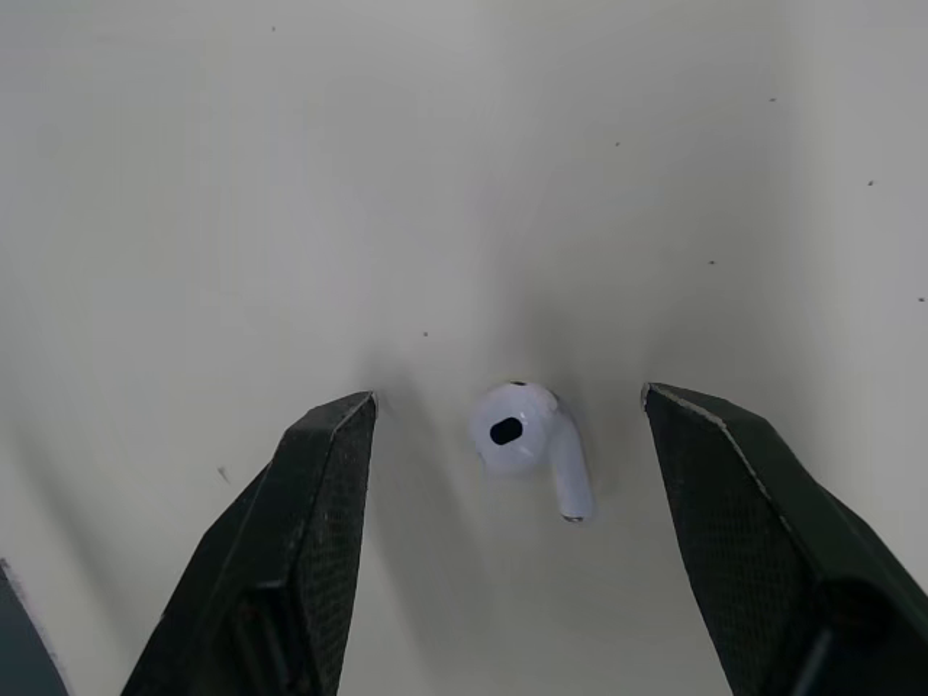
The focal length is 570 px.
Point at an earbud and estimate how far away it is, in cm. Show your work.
Position in the image: (524, 428)
Opposite edges: (504, 474), (577, 433)
Apparent span = sqrt((577 - 504)^2 + (474 - 433)^2) = 84 px
True span ≈ 1.6 cm
Distance from the camera = focal length * true span / apparent span = 570 * 1.6 / 84 = 10.9 cm
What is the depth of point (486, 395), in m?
0.11
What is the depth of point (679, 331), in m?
0.10
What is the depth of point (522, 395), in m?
0.10
